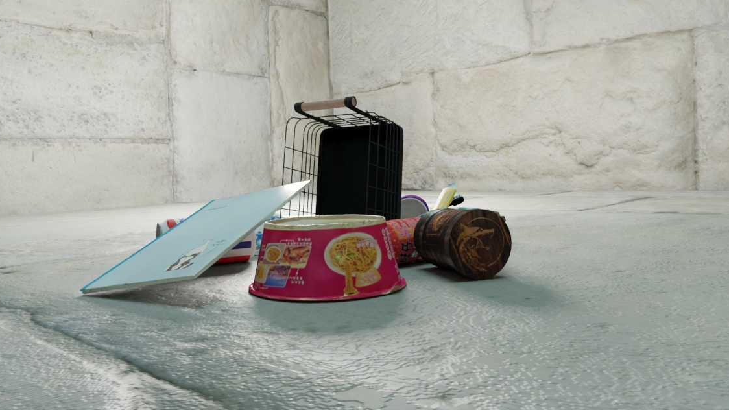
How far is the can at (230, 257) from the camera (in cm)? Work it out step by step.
Endpoints: (156, 233), (255, 250)
Physical size ~ 14.5 cm
Size in pixels = sqrt((255 - 156)**2 + (250 - 233)**2) = 100 px
Focal length ~ 600 px
Distance = focal length * physical size / size in pixels = 600 * 14.5 / 100 = 87.0 cm
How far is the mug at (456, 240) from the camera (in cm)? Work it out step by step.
Endpoints: (414, 244), (511, 244)
Physical size ~ 11.9 cm
Size in pixels = 511 - 414 = 97 px
Distance = focal length * physical size / size in pixels = 600 * 11.9 / 97 = 73.6 cm
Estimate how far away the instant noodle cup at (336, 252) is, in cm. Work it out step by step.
Endpoints: (249, 285), (405, 284)
Physical size ~ 17.7 cm
Size in pixels = sqrt((405 - 249)**2 + (285 - 284)**2) = 156 px
Distance = focal length * physical size / size in pixels = 600 * 17.7 / 156 = 68.1 cm
